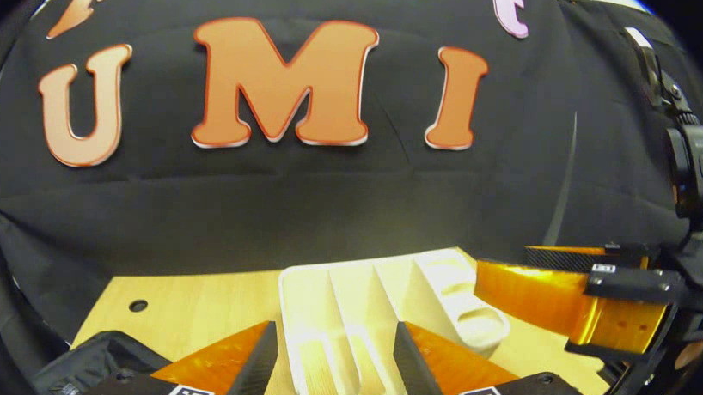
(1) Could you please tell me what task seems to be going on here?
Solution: Possibly handling or filling a tray
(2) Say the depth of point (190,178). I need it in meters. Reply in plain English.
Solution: Measured from the camera, point (190,178) is 0.534 m away.
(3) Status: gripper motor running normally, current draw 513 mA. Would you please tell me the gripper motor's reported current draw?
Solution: The gripper motor's reported current draw is 513 mA.
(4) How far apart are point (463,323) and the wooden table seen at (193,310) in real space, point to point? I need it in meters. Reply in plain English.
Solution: Taking depth into account, point (463,323) and the wooden table seen at (193,310) are 0.576 m apart.
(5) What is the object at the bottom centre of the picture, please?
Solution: A pale tray with compartments
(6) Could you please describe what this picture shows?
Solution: A wrist or gripper camera looks over a light wooden table holding a pale compartmented tray, with orange-padded gripper fingers in view and large letters on a black cloth behind.
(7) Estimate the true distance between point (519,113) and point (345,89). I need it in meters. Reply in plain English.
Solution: The distance separating point (519,113) and point (345,89) is roughly 0.558 m.
